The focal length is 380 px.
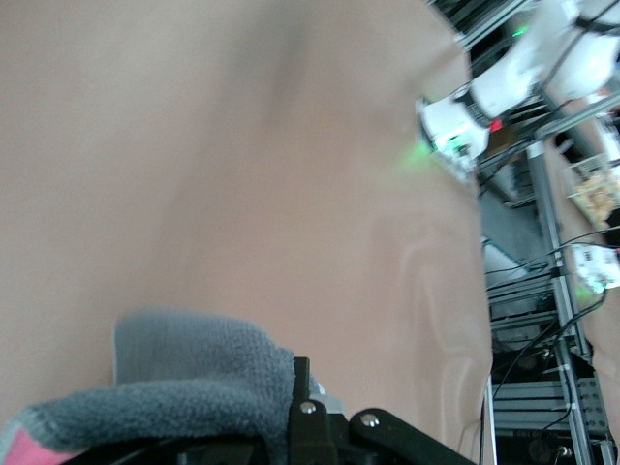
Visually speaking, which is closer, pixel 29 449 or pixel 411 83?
pixel 29 449

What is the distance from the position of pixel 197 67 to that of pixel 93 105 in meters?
0.184

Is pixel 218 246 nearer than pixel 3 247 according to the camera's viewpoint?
No

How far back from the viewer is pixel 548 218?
152.1cm

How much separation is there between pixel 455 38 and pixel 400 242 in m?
1.086

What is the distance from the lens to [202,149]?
0.559m

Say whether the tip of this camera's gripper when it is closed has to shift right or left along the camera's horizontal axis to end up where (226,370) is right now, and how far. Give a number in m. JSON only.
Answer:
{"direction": "left", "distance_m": 0.019}

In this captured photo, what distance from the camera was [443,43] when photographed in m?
1.352

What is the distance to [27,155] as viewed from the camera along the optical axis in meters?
0.416

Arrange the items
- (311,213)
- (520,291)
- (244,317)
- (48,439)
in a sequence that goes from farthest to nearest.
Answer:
(520,291) > (311,213) > (244,317) > (48,439)

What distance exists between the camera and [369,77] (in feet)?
3.067

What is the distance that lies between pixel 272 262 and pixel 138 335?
389 millimetres

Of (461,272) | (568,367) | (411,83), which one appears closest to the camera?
(461,272)

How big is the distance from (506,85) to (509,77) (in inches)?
0.67

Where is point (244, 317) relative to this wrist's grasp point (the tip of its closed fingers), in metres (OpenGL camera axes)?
(-0.082, -0.047, -0.343)

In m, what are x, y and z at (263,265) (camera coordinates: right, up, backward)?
(-0.074, -0.043, -0.554)

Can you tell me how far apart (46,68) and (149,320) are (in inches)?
17.68

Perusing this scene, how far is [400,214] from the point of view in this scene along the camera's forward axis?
2.662ft

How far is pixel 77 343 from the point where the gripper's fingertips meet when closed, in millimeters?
322

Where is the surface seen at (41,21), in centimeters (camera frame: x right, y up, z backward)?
(-34.4, 27.2, -47.3)

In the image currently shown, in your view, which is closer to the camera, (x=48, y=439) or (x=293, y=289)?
(x=48, y=439)

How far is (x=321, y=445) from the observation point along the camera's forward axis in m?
0.092

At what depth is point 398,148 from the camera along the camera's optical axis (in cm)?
90.2

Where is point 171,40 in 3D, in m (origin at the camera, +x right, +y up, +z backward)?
(-0.221, 0.308, -0.583)

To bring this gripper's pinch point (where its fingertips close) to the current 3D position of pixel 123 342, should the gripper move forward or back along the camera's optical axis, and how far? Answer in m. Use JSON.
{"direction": "forward", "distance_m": 0.020}

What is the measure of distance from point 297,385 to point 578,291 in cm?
164.7

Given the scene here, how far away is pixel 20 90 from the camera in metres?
0.433
